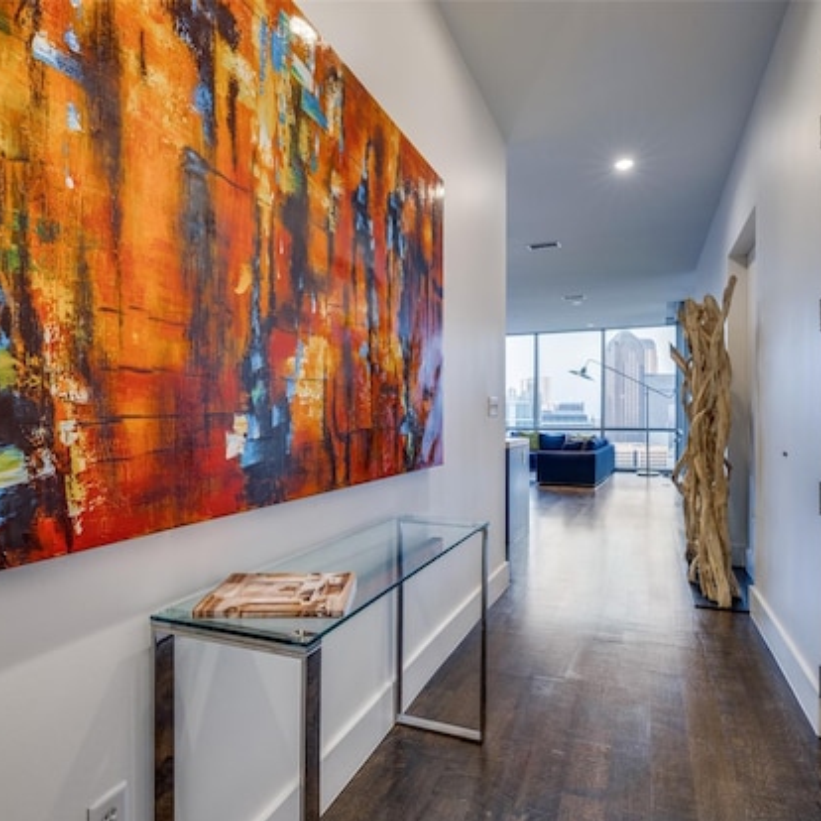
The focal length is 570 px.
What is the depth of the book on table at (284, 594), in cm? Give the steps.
Endpoints: (204, 595), (353, 594)
Real size ≈ 29.7 cm
Size in the image = √((353 - 204)² + (595 - 594)²) = 149 px
Distance = focal length · real size / size in the image = 570 · 29.7 / 149 = 113.6 cm
